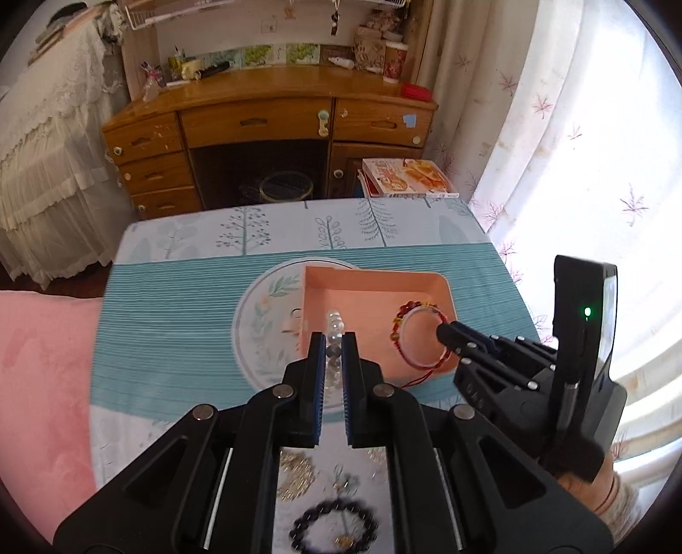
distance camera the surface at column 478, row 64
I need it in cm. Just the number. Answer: 50.1
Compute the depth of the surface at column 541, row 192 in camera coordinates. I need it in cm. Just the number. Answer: 39.8
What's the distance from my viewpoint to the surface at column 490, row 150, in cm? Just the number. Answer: 60.4
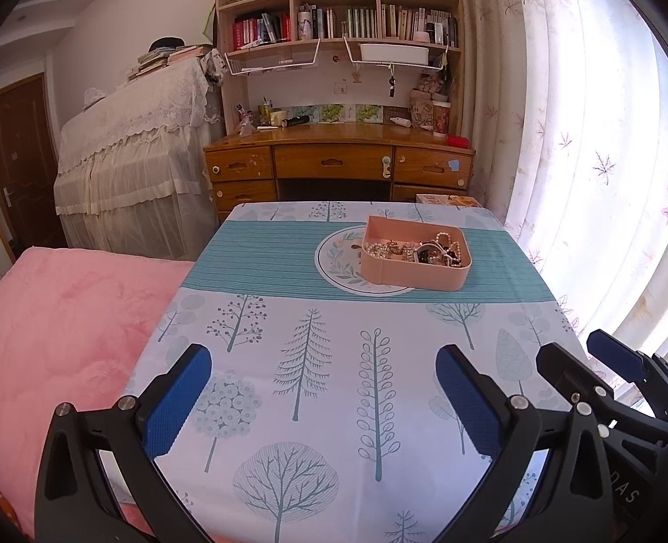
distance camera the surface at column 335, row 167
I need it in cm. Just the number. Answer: 102.5
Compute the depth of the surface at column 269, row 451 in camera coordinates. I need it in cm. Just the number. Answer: 21.6
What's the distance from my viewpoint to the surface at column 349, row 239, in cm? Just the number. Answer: 50.5
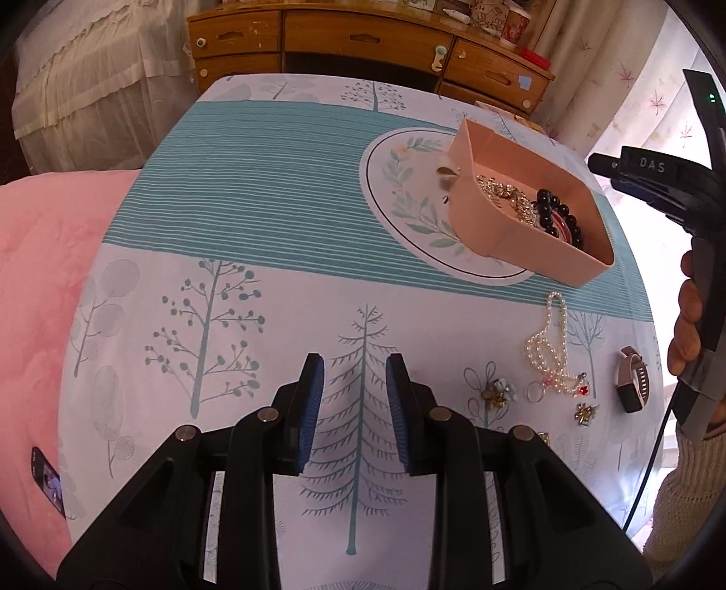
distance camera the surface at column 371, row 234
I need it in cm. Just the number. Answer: 20.2
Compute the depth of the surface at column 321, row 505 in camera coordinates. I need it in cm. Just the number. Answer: 12.0
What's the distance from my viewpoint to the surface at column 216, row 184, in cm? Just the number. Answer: 20.7
